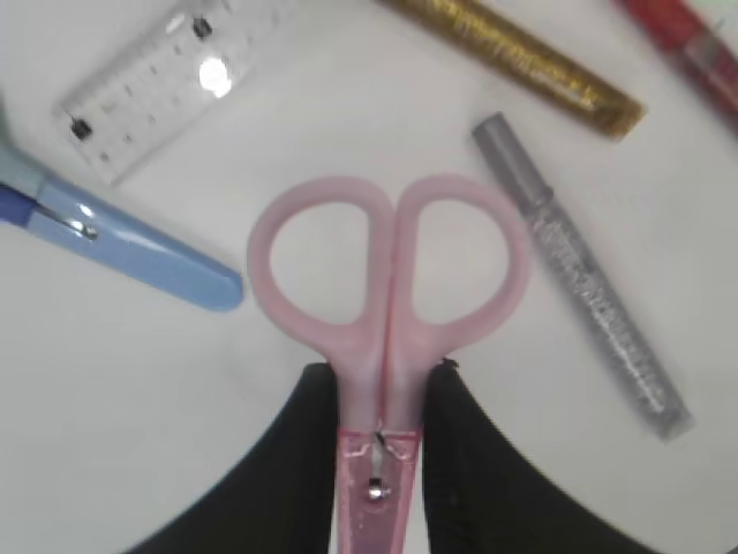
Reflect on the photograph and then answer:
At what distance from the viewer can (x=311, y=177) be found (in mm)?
191

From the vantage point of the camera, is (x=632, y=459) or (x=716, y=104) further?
(x=632, y=459)

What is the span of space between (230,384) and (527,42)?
0.494 ft

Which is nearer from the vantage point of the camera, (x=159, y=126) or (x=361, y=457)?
(x=361, y=457)

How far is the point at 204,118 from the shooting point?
0.612 ft

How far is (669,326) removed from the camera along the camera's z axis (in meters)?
0.206

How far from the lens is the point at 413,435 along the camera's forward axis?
4.56 inches

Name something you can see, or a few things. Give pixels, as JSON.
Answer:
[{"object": "pink scissors", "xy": [386, 311]}]

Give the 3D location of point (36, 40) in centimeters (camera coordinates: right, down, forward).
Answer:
(-10.5, -6.8, 18.0)

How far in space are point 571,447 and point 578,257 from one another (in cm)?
7.2

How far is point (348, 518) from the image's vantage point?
0.420ft

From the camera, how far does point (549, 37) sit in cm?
19.0

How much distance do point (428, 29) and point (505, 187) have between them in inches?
2.22

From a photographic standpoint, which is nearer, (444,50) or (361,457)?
(361,457)

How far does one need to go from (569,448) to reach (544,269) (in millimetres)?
67

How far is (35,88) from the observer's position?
0.182 m

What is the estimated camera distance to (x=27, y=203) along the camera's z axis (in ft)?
0.595

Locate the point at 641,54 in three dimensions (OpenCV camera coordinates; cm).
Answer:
(9.2, -6.9, 19.3)
